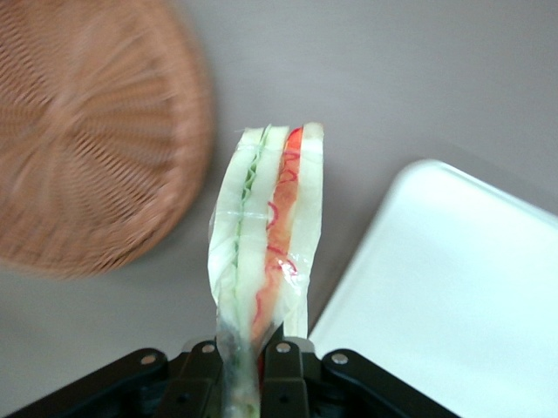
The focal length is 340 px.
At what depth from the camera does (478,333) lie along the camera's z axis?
360 mm

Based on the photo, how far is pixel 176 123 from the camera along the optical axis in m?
0.31

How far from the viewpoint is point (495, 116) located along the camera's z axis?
1.009ft

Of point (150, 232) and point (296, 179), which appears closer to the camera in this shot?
point (296, 179)

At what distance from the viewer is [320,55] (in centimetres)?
30.3

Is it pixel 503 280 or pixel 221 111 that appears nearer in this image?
pixel 221 111

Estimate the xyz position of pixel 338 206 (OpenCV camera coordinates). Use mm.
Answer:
(57, -7, 338)

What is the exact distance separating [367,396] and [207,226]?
0.28m

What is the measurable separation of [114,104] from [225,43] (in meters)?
0.12

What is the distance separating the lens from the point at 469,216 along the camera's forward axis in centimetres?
32.9

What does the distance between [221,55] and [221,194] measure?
206 millimetres

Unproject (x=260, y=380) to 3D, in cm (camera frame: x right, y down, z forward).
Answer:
(-0.7, 5.9, 11.8)

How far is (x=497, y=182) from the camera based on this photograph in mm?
322

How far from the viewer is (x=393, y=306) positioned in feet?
1.18

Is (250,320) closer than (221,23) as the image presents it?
Yes

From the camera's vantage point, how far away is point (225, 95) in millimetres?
316

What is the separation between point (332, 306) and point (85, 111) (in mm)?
312
